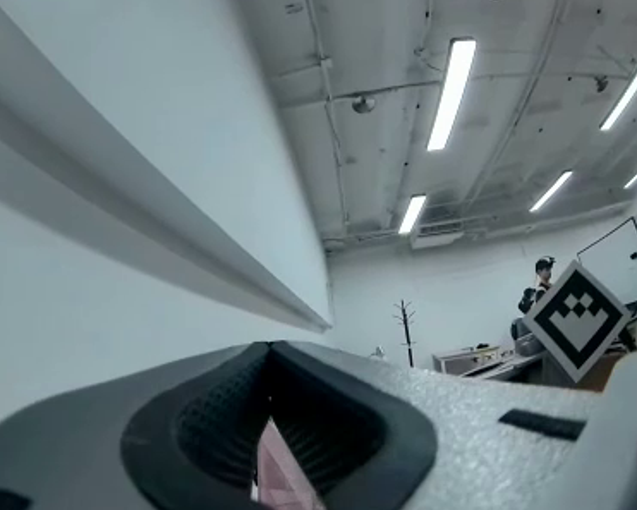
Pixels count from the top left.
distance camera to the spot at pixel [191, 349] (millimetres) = 753
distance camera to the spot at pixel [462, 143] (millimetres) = 3363
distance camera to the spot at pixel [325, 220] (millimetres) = 4437
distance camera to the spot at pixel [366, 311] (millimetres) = 5285
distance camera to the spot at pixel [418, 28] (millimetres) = 1681
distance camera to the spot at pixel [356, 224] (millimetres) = 4954
